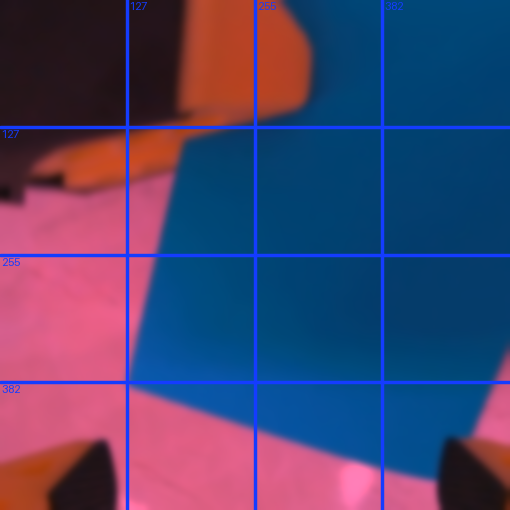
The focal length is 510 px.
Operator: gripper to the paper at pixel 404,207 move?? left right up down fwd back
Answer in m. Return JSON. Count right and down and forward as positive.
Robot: {"right_m": 0.03, "down_m": -0.03, "forward_m": 0.06}
